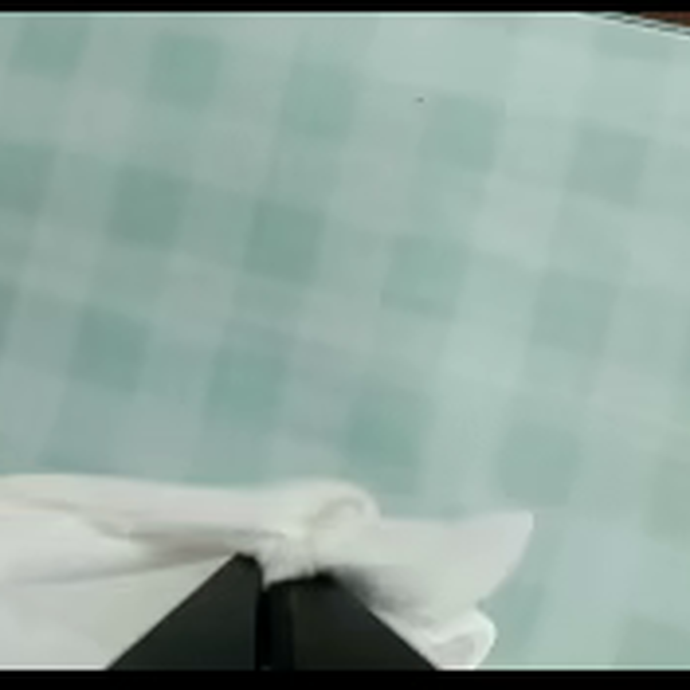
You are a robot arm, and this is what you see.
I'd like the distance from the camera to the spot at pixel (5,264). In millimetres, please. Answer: 502
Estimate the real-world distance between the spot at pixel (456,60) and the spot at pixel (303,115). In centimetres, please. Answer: 9.1
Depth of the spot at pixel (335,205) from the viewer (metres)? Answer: 0.512
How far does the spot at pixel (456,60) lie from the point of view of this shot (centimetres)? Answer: 52.5
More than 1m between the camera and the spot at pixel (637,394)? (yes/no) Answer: no
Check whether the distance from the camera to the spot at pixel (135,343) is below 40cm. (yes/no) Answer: no
